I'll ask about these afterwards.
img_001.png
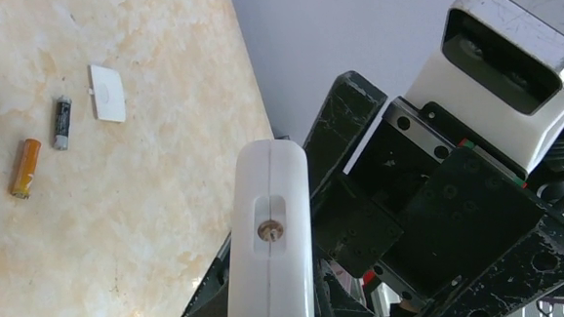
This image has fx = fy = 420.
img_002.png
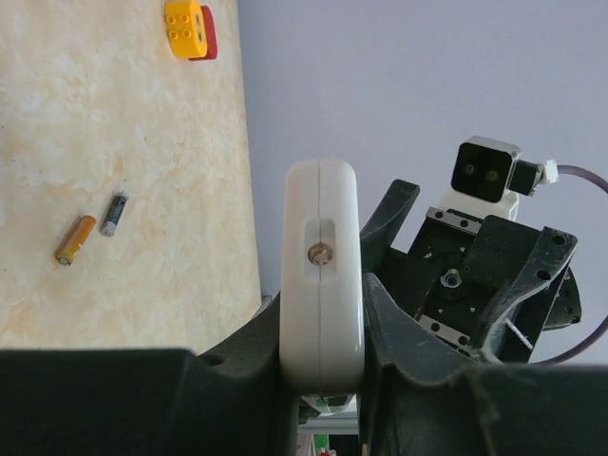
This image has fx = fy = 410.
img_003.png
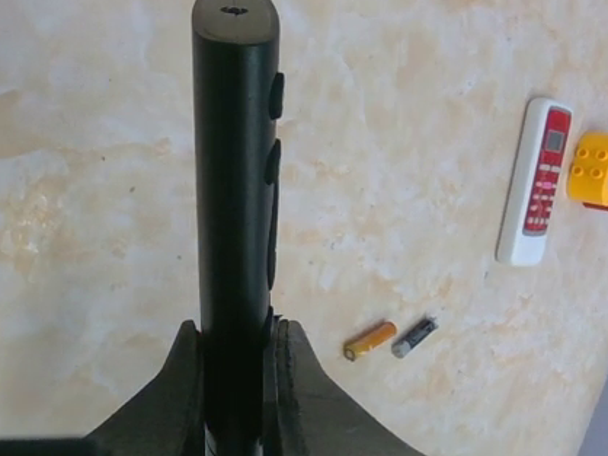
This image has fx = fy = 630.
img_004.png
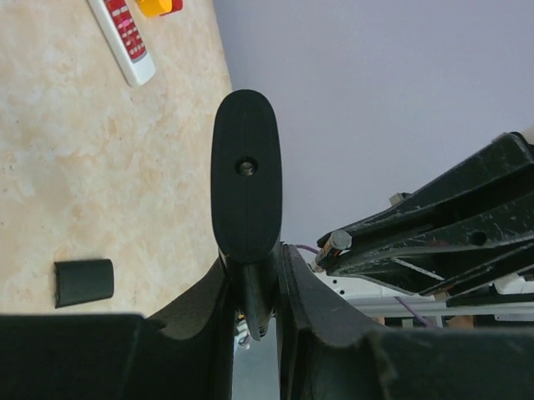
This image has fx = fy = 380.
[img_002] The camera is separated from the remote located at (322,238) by 9.0 centimeters.
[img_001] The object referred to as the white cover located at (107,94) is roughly 5.0 centimeters long.
